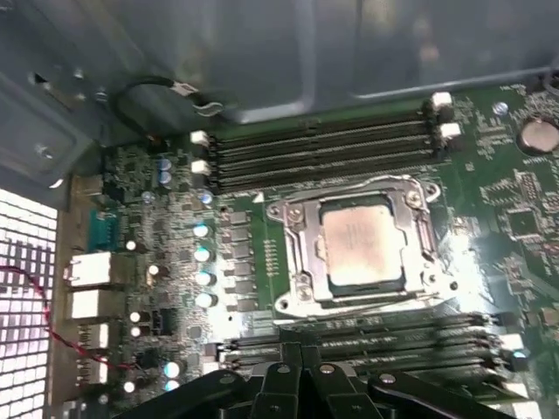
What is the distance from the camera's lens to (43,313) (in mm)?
172

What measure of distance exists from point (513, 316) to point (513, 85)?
14.6 centimetres

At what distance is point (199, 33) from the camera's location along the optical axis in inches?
6.39

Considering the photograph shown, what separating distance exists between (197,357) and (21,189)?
0.128 meters

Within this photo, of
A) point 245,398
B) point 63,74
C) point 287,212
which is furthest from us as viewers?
point 287,212

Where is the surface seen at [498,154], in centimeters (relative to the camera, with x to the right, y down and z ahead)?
(13.3, -3.6, 20.7)

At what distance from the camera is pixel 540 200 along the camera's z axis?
19.7 cm

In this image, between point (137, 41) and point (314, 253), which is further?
point (314, 253)

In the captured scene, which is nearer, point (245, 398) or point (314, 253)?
point (245, 398)

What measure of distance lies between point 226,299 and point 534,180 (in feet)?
0.636

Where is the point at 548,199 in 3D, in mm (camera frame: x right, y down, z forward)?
(156, -9, 197)

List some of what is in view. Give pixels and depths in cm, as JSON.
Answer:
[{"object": "cpu", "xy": [360, 240], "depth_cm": 19.6}]

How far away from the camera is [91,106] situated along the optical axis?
0.188m

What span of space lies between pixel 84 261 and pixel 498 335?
8.67 inches

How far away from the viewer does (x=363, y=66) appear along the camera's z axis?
19.3cm

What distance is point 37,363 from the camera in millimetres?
165

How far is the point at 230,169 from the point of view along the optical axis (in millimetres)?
222

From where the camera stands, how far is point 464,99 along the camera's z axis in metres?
0.219
